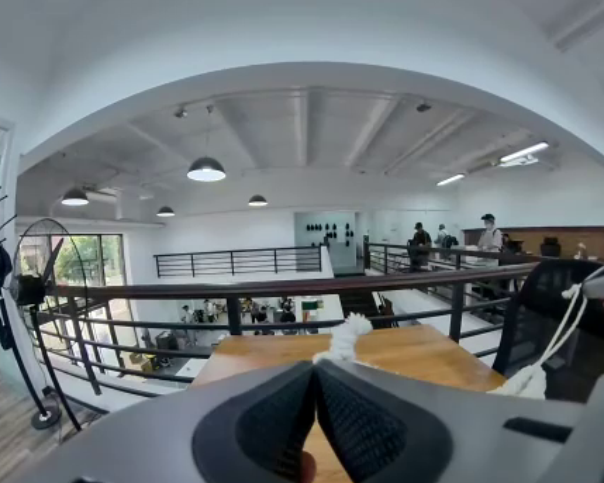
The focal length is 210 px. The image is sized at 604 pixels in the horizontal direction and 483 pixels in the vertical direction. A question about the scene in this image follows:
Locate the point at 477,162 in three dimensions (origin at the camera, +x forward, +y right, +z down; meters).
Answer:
(4.930, 5.085, -2.422)

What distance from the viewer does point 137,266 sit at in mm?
6107

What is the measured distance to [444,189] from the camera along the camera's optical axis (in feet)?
22.207

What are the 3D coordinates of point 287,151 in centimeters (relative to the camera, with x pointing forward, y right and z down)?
(572.4, -40.2, -251.4)

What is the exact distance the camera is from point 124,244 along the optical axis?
18.986 ft

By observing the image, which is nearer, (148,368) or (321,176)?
(148,368)

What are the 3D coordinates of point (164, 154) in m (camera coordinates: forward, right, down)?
(4.483, -3.298, -2.128)

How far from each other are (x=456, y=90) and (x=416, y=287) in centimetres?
131.5

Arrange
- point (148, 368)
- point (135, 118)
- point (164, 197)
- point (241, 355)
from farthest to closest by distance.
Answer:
point (164, 197), point (148, 368), point (135, 118), point (241, 355)

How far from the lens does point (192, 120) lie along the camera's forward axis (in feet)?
11.567

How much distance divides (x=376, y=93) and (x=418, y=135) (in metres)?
2.070

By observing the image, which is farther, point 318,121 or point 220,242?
point 220,242

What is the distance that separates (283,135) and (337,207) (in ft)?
9.732

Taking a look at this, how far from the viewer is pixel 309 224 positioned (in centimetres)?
718.6

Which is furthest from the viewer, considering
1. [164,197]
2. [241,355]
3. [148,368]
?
[164,197]

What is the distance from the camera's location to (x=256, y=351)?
2.528 ft

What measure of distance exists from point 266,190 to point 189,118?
3.500 meters

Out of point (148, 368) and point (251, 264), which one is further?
point (251, 264)

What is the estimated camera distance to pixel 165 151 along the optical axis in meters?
4.270

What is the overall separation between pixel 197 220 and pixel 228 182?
164.1cm

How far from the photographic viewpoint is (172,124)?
347.5 centimetres

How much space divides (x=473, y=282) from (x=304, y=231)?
20.678 feet

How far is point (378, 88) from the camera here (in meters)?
1.163
